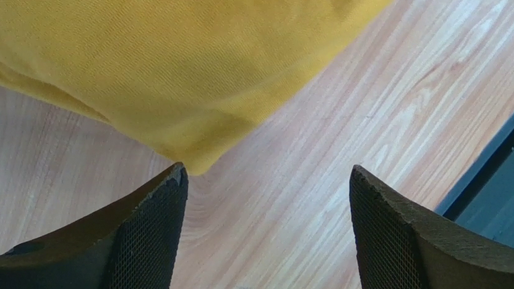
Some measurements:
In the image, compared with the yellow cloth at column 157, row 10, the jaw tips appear lower.
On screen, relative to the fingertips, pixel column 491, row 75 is higher.
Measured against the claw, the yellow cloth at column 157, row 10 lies left.
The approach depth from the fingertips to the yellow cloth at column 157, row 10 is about 1.6cm.
